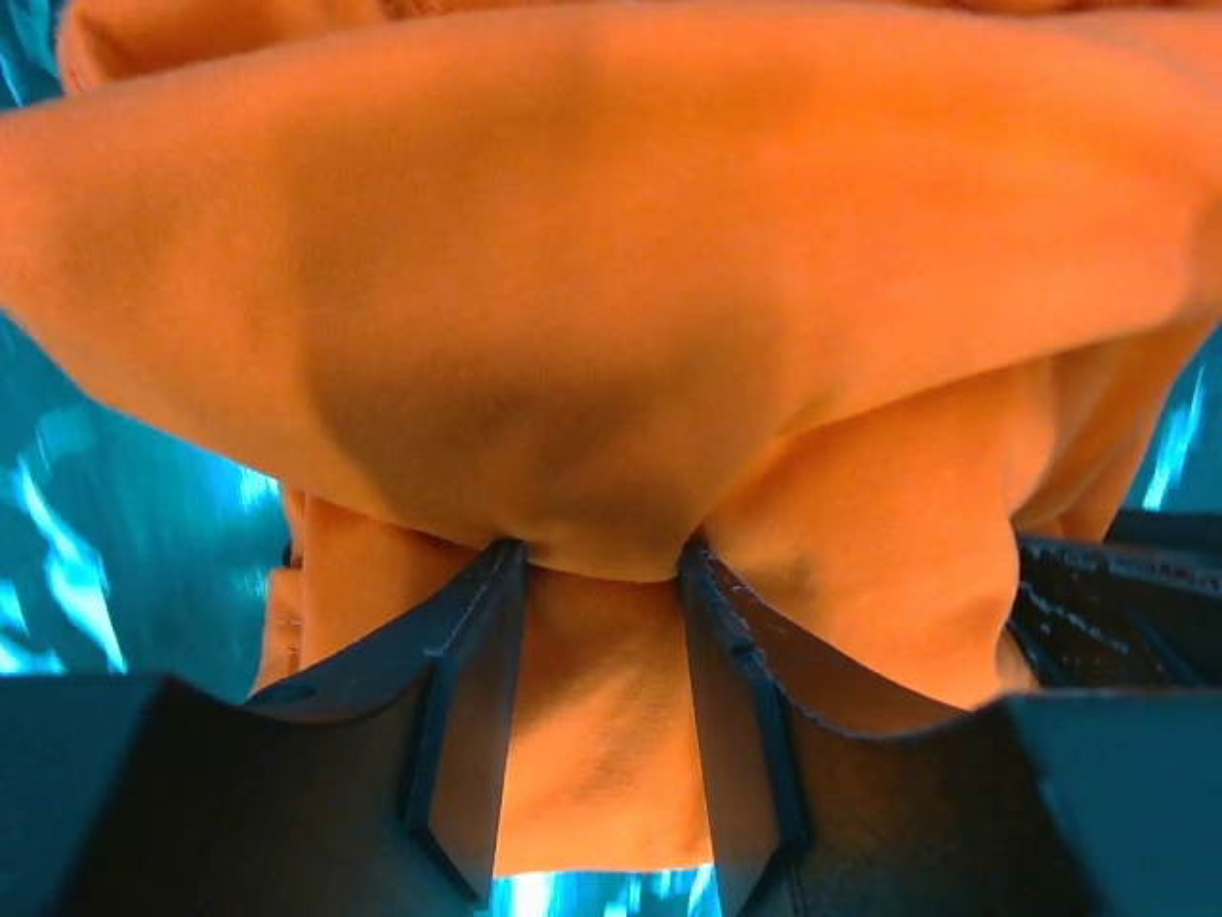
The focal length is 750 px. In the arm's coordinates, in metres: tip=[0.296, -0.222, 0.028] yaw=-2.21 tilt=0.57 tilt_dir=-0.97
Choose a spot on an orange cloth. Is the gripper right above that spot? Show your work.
Orange cloth: at (842, 287)
Where the gripper would land: (604, 562)
Offset right in the picture ~ 0.035 m
Offset up in the picture ~ 0.056 m
Picture right, in the arm's axes = (cos(yaw), sin(yaw)) = (cos(-2.21), sin(-2.21)) = (-0.597, -0.803)
Picture up, in the arm's axes = (-sin(yaw), cos(yaw)) = (0.803, -0.597)
Move = offset right * picture right + offset up * picture up = 0.035 * (-0.597, -0.803) + 0.056 * (0.803, -0.597) = (0.024, -0.062) m
Goal = tip + move = (0.296, -0.222) + (0.024, -0.062) = (0.320, -0.284) m
Distance to move = sqrt(0.024**2 + (-0.062)**2) = 0.066 m
Lined up (within 0.02 m)? 0.066 >= 0.02, so no
